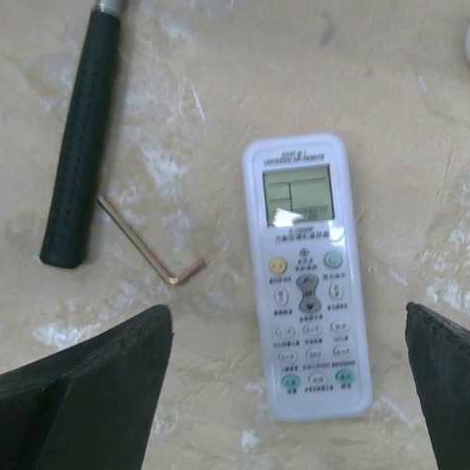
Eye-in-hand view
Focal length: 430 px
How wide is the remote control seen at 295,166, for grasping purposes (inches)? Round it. 2 in
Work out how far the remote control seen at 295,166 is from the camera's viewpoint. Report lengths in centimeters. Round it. 19 cm
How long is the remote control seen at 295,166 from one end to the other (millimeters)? 130 mm
